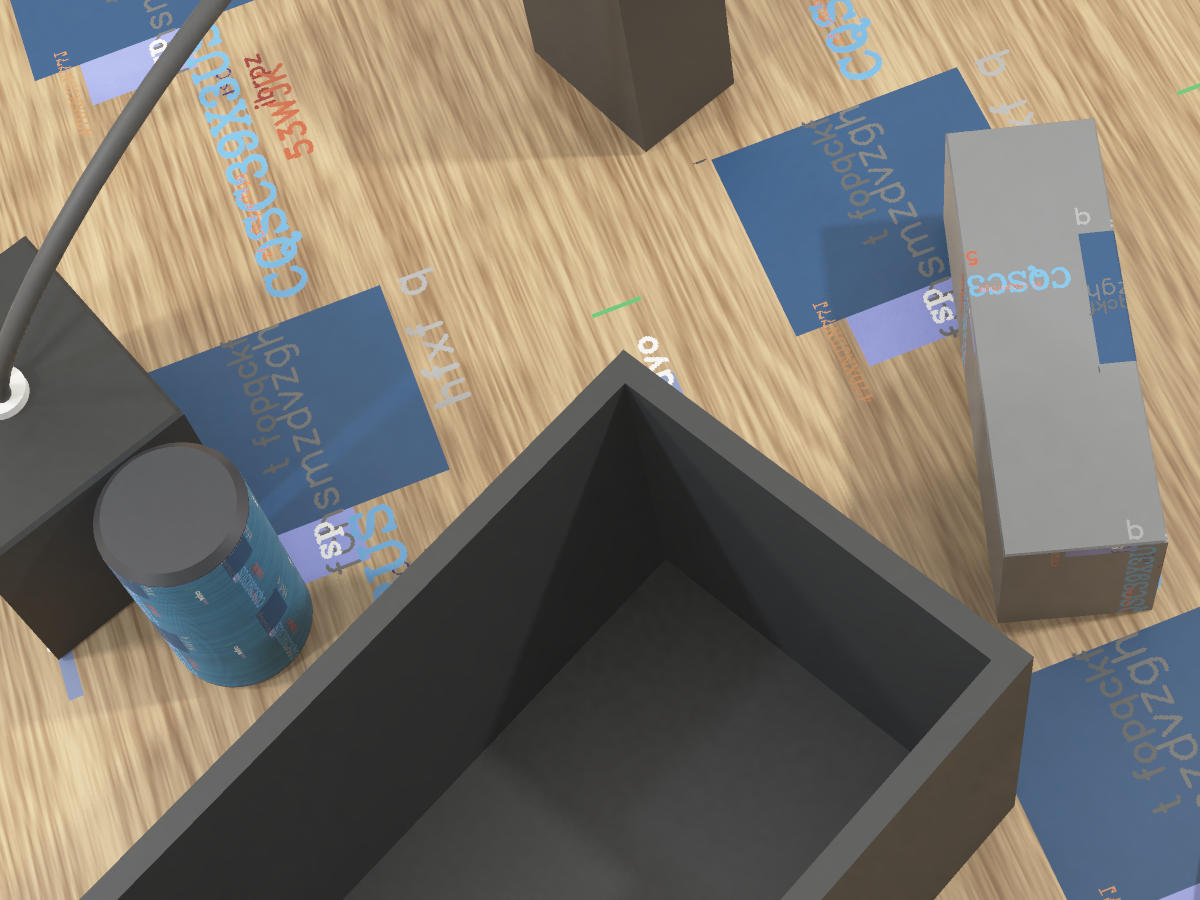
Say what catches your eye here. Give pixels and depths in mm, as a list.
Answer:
- box [1051, 374]: 973 mm

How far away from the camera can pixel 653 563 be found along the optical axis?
3.359 feet

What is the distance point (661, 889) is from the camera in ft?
3.161

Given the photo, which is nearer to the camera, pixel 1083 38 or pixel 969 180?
pixel 969 180

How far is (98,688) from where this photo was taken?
1040 mm

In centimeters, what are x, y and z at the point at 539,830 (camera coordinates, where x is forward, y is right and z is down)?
(98.2, -2.6, 16.4)

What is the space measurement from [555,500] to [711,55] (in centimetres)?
31.1

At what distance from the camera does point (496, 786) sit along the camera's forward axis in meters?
0.993

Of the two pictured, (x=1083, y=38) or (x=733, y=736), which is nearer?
(x=733, y=736)

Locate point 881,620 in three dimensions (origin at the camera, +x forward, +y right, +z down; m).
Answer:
(0.873, 0.108, 0.065)

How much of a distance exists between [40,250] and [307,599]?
9.12 inches

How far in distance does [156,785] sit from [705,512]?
0.282 meters

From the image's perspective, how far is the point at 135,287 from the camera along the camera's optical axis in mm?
1138

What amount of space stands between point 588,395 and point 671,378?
198 mm

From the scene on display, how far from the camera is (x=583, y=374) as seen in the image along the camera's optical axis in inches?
42.69

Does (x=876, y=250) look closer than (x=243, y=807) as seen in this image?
No

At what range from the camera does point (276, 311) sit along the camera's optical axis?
1.121 metres

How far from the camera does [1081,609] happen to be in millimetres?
992
